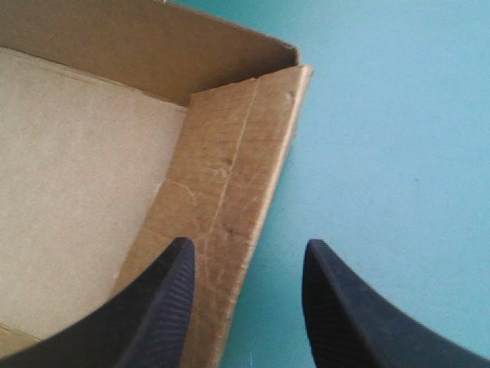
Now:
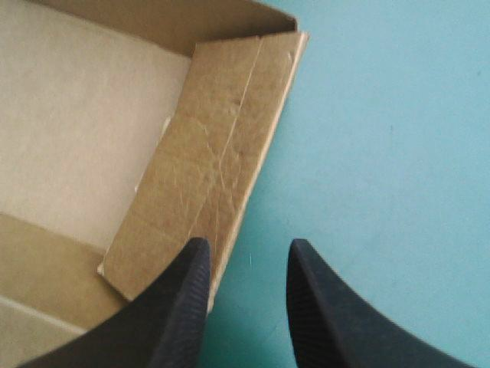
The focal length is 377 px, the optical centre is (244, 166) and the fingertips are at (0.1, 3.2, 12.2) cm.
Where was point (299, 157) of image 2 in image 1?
[307, 220]
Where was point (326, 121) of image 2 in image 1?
[338, 174]
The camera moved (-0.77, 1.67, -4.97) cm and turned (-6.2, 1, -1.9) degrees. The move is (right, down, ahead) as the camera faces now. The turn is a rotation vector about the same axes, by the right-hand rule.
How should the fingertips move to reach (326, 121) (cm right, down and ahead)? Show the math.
Match in image 1: (338, 174)
Lens distortion: small
With the camera's turn undone = (338, 174) rotated by (6.2, -1, 1.9) degrees = (332, 136)
Parallax in y = 136 - 121 = 15 px
Pixels from centre = 136 - 166 = -30 px
Depth = (focal length · move down - pixels from centre · move ahead) / parallax = (377 · 1.67 - (-30) · (-4.97)) / 15 = (629.59 - 149.1) / 15 = 480.49 / 15 = 32.0 cm
Right of the camera = (x - centre x) · depth / focal length = (326 - 244) · 32.0 / 377 = 7.0 cm
Down from the camera = (y - centre y) · depth / focal length = (121 - 166) · 32.0 / 377 = -3.8 cm
From the fingertips = (right, down, depth) - fingertips = (7.0, -3.8, 32.0) - (0.1, 3.2, 12.2) = (6.9, -7.0, 19.8) cm
Between the fingers? no
